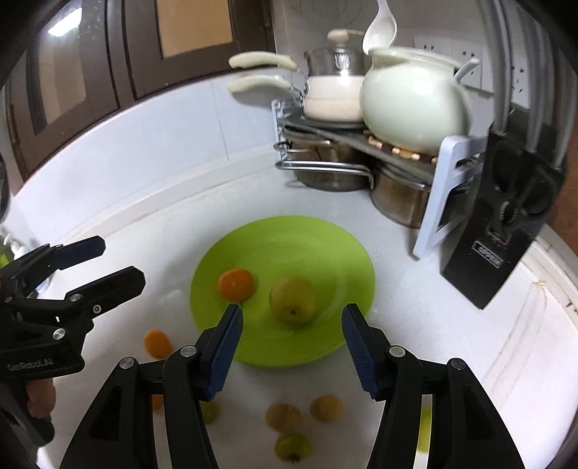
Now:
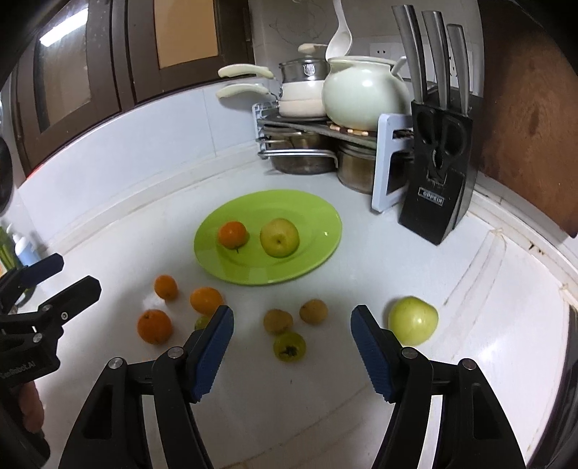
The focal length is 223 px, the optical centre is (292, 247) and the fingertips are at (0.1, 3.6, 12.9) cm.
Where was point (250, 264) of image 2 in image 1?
[257, 331]
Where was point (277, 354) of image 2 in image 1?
[279, 456]
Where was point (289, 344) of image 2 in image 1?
[293, 452]
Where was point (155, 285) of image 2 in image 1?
[145, 342]
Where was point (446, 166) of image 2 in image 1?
[517, 226]
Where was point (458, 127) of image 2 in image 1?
[549, 185]
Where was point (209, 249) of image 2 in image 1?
[209, 297]
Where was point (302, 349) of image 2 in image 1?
[306, 452]
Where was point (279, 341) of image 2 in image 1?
[282, 443]
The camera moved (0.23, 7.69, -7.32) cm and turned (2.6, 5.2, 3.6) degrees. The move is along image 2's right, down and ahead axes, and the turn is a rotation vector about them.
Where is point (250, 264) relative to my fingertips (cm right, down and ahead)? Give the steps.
Match in image 1: (257, 331)
Lens distortion: small
With the camera's turn undone = (257, 331) rotated by (-2.6, -5.2, -3.6) degrees = (241, 347)
Shift in y = 347 − 264 = 83 px
Pixels from centre = 347 − 247 = 100 px
Depth = (focal length × move down − pixels from centre × move ahead) / shift = (223 × 7.69 − 100 × (-7.32)) / 83 = (1714.87 − (-732)) / 83 = 2446.87 / 83 = 29.5 cm
Right of the camera = (x − centre x) × depth / focal length = (250 − 292) × 29.5 / 223 = -5.6 cm
Down from the camera = (y − centre y) × depth / focal length = (264 − 247) × 29.5 / 223 = 2.2 cm
From the fingertips = (right, down, depth) − fingertips = (-5.6, 2.2, 29.5) − (0.1, 3.6, 12.9) = (-5.7, -1.4, 16.6) cm
Is that point where the fingertips would close? no
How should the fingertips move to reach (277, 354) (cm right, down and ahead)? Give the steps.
Match in image 1: (279, 456)
Lens distortion: too large to triangulate
Estimated depth ≈ 18.3 cm
Right of the camera ≈ -1.3 cm
Down from the camera ≈ 9.5 cm
From the fingertips = (right, down, depth) − fingertips = (-1.3, 9.5, 18.3) − (0.1, 3.6, 12.9) = (-1.4, 5.9, 5.4) cm
Is that point where the fingertips would close? no
